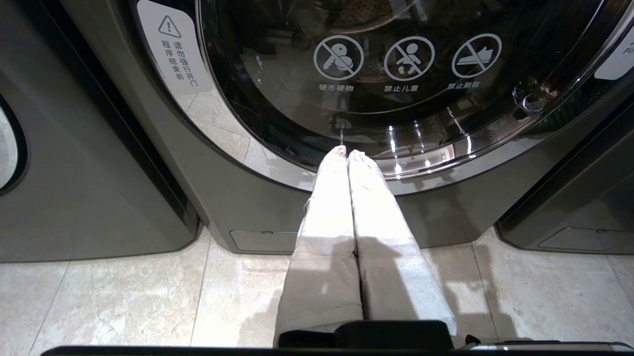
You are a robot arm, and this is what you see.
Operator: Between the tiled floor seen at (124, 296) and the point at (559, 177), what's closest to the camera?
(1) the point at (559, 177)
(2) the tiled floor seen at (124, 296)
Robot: (1)
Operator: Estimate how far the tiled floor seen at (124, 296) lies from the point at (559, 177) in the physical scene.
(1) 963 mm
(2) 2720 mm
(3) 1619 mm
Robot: (1)
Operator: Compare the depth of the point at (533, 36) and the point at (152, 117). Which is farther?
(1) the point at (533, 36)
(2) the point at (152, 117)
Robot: (2)
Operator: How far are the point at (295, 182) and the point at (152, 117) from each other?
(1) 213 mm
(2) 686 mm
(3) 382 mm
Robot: (1)
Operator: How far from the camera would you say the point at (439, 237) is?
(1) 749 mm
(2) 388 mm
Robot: (1)
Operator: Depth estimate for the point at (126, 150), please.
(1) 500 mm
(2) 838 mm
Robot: (1)
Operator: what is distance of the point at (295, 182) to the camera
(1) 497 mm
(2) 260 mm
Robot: (1)
